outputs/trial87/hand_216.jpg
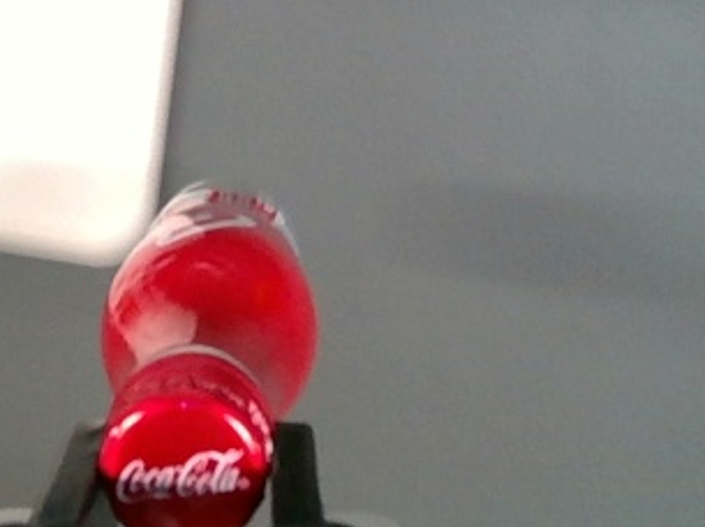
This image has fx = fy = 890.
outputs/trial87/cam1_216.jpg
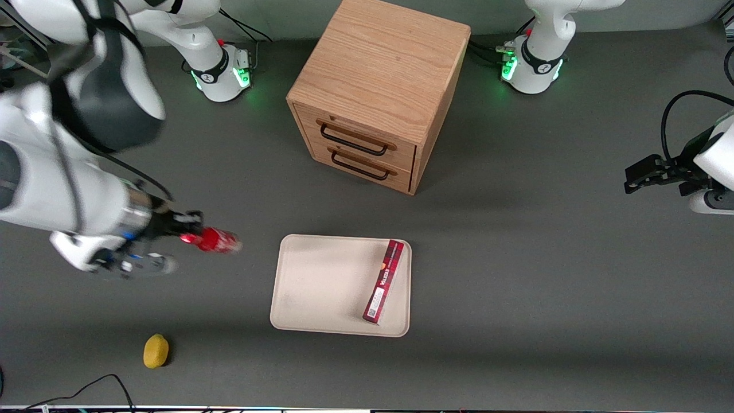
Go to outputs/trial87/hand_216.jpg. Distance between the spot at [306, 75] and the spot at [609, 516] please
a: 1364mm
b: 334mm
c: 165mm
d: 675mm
b
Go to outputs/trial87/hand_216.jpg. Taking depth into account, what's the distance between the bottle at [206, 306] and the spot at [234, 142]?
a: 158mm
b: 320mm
b
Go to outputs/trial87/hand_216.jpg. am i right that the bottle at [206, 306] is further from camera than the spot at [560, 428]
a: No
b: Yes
a
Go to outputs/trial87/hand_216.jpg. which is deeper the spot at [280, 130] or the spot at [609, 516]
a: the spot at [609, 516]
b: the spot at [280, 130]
a
